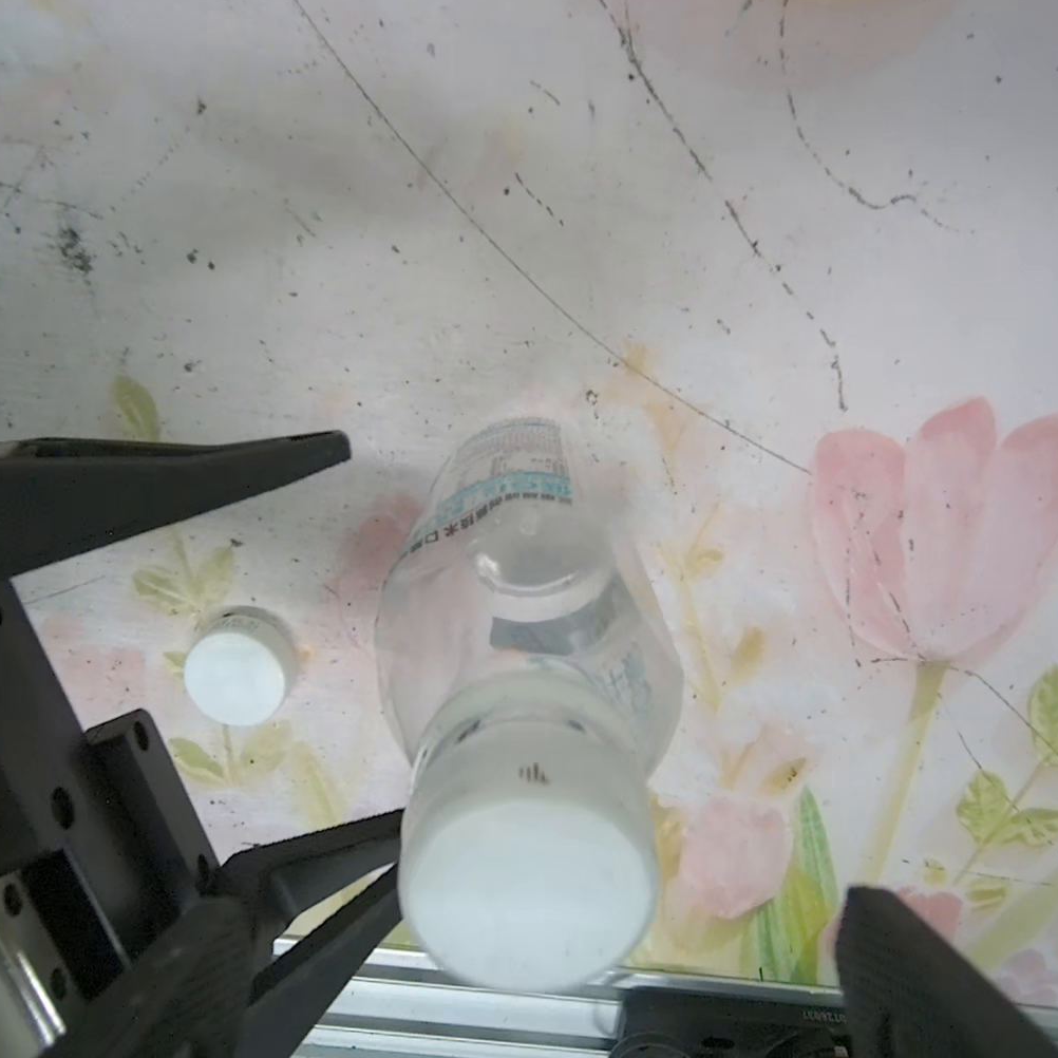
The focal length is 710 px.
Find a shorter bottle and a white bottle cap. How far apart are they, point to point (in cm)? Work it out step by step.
Shorter bottle: at (562, 826), depth ≈ 10.2 cm
White bottle cap: at (239, 663), depth ≈ 27.2 cm
Gap across the image ≈ 11.8 cm
Depth gap = 27.2 - 10.2 = 17.0 cm
Straight-line distance = √(gap across the image² + depth gap²) = √(11.8² + 17.0²) = 20.7 cm
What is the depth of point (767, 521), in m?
0.271
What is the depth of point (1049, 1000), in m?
0.345
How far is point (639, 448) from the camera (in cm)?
26.2
